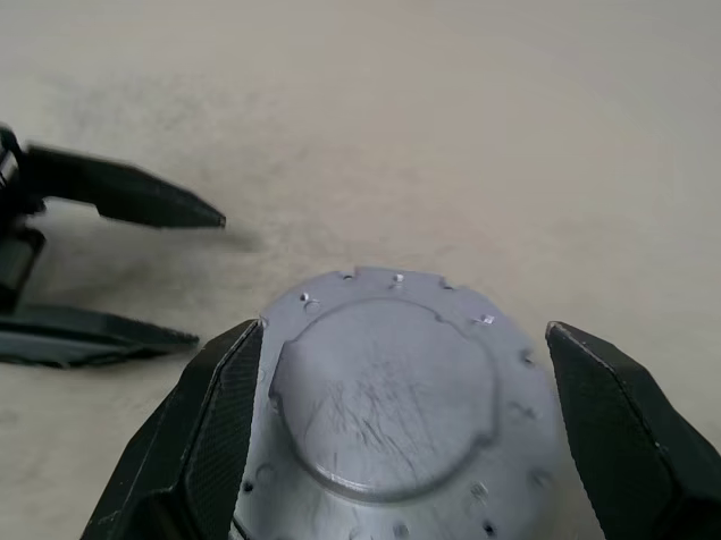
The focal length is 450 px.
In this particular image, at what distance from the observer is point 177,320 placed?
17.4 cm

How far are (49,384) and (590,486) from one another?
16.8cm

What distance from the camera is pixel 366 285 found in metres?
0.127

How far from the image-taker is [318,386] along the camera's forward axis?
105mm

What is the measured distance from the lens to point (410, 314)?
0.118 metres

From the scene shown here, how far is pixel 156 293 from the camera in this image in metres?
0.185

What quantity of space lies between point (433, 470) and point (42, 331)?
130 millimetres

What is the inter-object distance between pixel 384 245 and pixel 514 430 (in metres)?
0.111

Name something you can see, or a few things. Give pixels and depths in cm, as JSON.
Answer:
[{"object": "lid", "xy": [388, 391], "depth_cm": 10.3}]

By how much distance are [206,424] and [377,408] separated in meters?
0.043

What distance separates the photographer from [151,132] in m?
0.272

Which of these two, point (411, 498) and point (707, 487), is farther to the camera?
point (411, 498)

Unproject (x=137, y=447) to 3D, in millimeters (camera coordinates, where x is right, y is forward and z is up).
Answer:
(-33, 65, -26)

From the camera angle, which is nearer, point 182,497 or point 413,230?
point 182,497

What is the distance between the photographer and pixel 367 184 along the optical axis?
0.742ft

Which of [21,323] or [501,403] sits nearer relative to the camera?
[501,403]

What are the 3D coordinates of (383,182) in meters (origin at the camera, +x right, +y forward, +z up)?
(0.012, 0.226, 0.044)

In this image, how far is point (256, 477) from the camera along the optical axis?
9.7 cm
